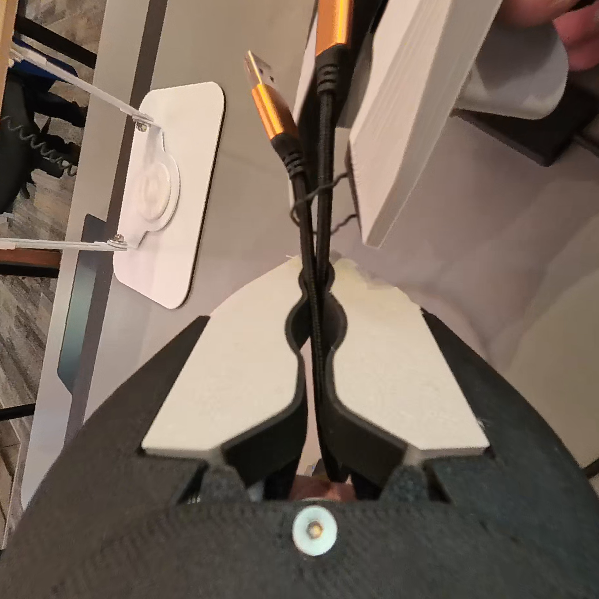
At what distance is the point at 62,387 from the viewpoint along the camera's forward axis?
56.3cm

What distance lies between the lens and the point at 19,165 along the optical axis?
1448mm

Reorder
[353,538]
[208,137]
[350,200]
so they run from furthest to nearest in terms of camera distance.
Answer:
1. [208,137]
2. [350,200]
3. [353,538]

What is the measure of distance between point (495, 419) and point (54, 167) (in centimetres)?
196.5

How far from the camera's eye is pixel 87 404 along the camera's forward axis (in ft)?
1.658

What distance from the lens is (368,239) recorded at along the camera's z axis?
0.304ft

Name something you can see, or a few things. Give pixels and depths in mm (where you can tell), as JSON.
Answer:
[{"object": "USB-A plug", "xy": [267, 101], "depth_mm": 109}, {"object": "USB-C plug", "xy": [336, 2], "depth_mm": 94}, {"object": "black braided USB cable", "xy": [325, 161]}, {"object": "black hub", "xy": [536, 131], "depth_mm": 160}]

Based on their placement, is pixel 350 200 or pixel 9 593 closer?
pixel 9 593

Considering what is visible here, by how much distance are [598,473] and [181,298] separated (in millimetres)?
333

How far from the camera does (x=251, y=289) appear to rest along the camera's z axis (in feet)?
0.343

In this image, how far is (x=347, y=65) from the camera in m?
0.096

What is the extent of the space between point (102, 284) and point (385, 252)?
41.2 centimetres

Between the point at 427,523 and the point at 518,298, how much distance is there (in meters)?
0.159

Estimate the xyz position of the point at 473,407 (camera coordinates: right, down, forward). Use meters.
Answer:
(0.035, 0.021, 0.069)

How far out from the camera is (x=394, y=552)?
0.048 m

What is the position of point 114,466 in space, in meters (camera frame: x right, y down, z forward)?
(-0.031, 0.028, 0.064)

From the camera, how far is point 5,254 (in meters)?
2.263

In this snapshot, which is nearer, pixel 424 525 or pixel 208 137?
pixel 424 525
